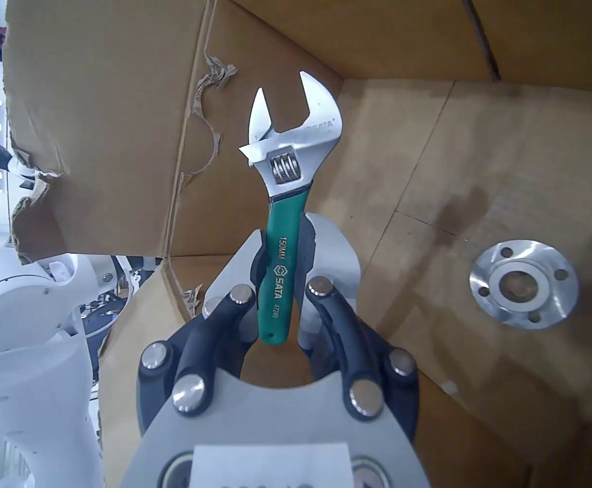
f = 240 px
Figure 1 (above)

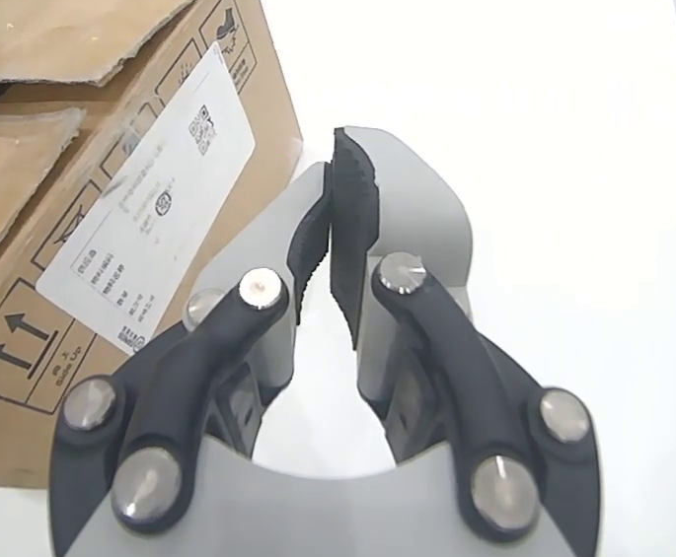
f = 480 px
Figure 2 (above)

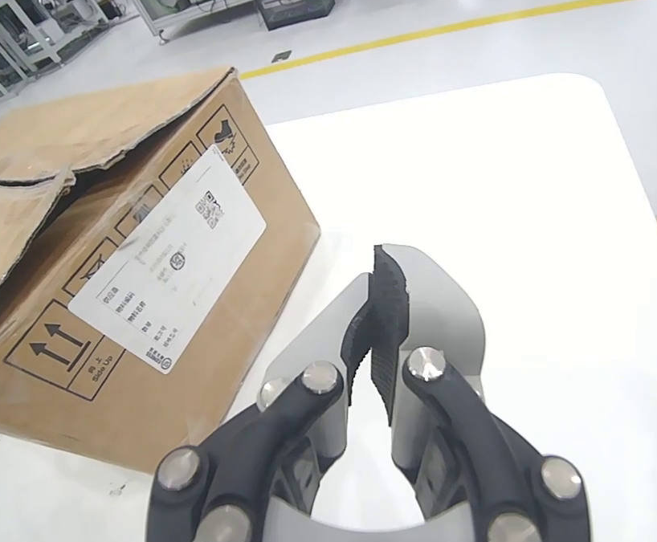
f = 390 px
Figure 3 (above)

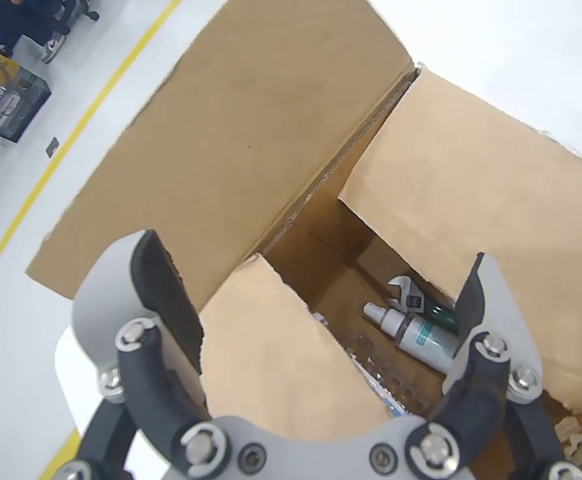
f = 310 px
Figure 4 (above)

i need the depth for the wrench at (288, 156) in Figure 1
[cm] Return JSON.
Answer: {"estimate_cm": 11.0}
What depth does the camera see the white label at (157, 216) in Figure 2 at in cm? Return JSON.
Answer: {"estimate_cm": 20.0}
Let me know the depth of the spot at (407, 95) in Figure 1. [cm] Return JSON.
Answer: {"estimate_cm": 19.9}
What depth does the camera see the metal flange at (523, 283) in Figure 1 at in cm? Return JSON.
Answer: {"estimate_cm": 14.3}
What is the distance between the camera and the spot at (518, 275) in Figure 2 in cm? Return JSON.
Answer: {"estimate_cm": 28.2}
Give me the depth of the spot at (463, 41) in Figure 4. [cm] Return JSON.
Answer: {"estimate_cm": 37.1}
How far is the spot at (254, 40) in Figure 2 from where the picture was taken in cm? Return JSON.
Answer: {"estimate_cm": 23.1}
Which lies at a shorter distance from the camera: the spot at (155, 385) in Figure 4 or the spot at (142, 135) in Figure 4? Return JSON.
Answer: {"estimate": "spot at (155, 385) in Figure 4"}
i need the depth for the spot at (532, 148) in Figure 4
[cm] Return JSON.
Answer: {"estimate_cm": 18.2}
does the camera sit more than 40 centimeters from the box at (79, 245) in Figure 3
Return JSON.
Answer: {"estimate": false}
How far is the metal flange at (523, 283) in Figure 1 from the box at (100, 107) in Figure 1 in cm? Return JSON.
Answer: {"estimate_cm": 30.5}
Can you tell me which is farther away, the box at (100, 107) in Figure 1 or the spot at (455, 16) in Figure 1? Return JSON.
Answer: {"estimate": "box at (100, 107) in Figure 1"}
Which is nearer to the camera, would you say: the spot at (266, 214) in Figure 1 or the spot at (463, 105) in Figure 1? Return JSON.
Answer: {"estimate": "spot at (463, 105) in Figure 1"}
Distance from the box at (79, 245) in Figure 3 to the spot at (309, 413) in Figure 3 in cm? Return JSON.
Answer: {"estimate_cm": 16.8}
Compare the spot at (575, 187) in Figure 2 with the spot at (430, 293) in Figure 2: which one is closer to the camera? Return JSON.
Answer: {"estimate": "spot at (430, 293) in Figure 2"}
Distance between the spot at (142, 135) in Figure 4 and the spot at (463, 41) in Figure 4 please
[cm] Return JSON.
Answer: {"estimate_cm": 40.6}
